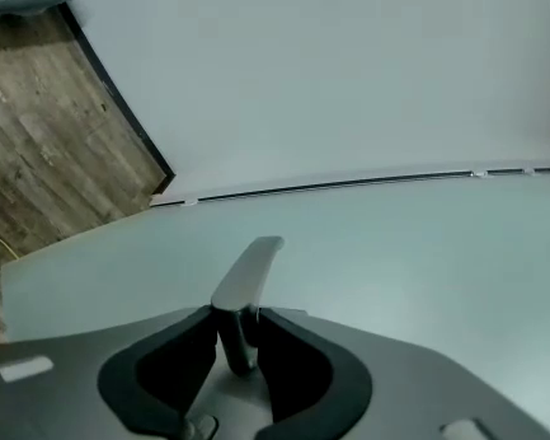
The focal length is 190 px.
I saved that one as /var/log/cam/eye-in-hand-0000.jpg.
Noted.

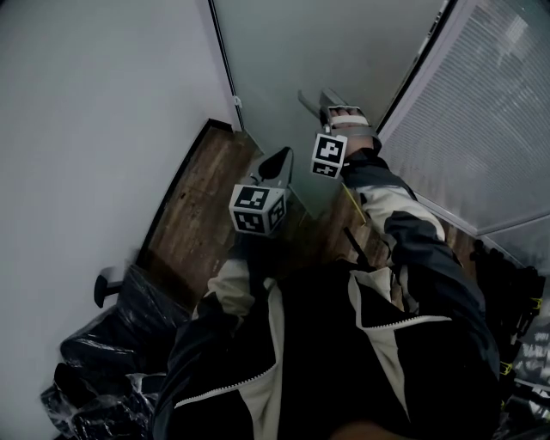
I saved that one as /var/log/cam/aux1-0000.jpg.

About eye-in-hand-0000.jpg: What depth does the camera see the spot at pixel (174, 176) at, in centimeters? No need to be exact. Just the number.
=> 110
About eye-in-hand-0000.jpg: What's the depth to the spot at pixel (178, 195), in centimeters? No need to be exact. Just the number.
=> 98
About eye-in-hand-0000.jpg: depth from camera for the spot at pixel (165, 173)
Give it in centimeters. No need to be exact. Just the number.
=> 108
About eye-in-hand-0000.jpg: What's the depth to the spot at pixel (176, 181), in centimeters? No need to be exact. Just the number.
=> 106
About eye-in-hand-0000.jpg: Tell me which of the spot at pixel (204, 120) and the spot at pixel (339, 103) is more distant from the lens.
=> spot at pixel (204, 120)
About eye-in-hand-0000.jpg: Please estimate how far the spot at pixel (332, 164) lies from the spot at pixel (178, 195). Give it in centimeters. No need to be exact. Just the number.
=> 81
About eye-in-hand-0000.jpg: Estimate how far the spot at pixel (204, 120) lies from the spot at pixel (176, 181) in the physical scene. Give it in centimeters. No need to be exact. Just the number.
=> 45
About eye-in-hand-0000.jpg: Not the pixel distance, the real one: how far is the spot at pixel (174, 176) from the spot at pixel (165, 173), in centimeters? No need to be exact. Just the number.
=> 6
